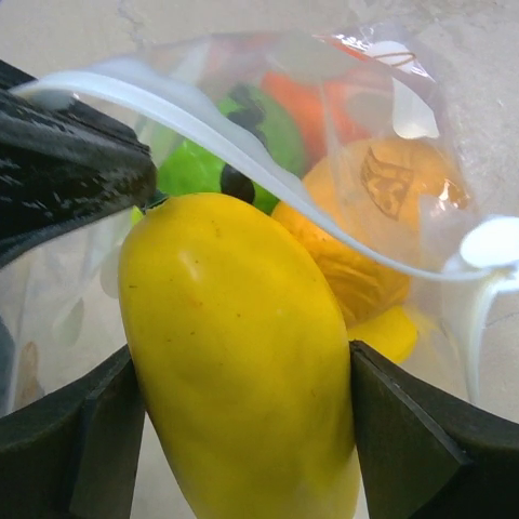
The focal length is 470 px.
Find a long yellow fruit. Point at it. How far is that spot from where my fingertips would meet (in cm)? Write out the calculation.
Where the fingertips would meet: pixel (249, 349), depth ≈ 14.8 cm
Long yellow fruit: pixel (242, 346), depth ≈ 10.1 cm
Ahead = object depth − fingertip depth = 10.1 − 14.8 = -4.7 cm
Right of the fingertips ≈ -0.1 cm
Down from the fingertips ≈ -0.9 cm
Straight-line distance = √(ahead² + right² + down²) = √((-4.7)² + (-0.1)² + (-0.9)²) = 4.8 cm
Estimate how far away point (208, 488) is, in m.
0.12
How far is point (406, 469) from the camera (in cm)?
9.6
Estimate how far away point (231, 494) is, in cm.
11.5
